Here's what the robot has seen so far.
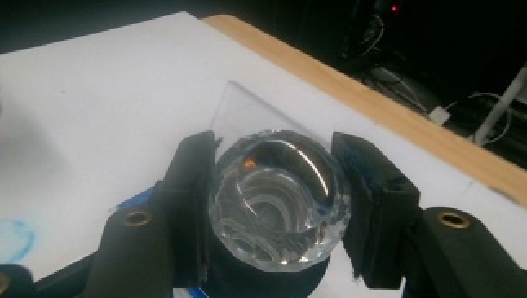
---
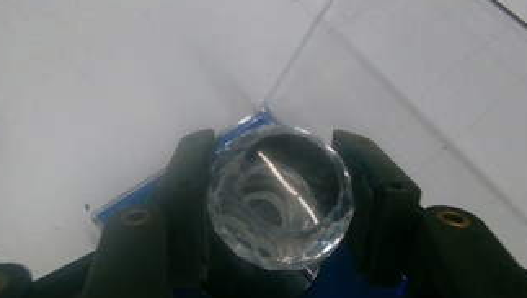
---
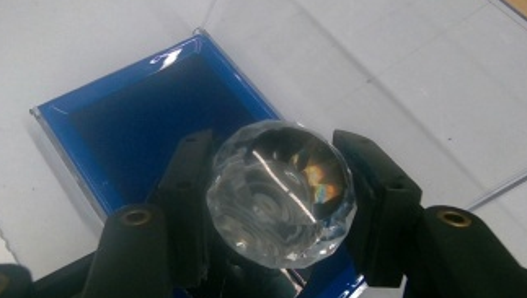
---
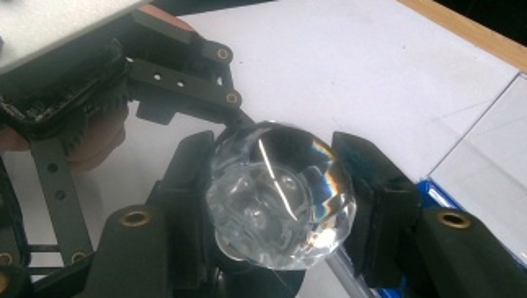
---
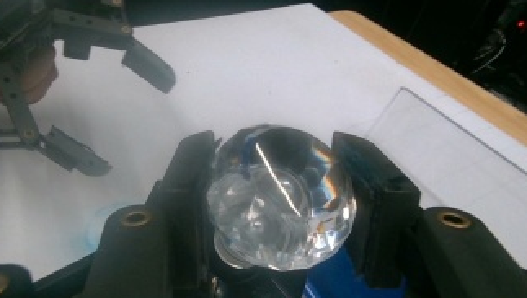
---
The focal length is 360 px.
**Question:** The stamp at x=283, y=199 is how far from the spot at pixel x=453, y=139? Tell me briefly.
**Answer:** 191mm

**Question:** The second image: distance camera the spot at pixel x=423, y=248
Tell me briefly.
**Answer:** Around 69mm.

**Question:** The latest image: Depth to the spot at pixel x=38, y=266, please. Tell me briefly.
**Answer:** The camera is 214mm from the spot at pixel x=38, y=266.

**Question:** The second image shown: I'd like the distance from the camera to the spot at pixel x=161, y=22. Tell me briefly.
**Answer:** 194mm from the camera.

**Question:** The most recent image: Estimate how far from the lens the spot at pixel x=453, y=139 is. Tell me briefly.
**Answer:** Approximately 231mm.

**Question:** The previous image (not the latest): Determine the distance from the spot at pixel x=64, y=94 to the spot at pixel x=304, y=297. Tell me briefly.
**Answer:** Somewhere around 156mm.

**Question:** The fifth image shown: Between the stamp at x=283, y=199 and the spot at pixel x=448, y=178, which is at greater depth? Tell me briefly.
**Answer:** I think the spot at pixel x=448, y=178.

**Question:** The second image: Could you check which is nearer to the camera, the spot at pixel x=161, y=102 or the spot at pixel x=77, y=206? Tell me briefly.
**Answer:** The spot at pixel x=77, y=206 is in front.

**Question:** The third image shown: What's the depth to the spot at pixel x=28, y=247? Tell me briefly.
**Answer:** It's roughly 129mm from the lens.

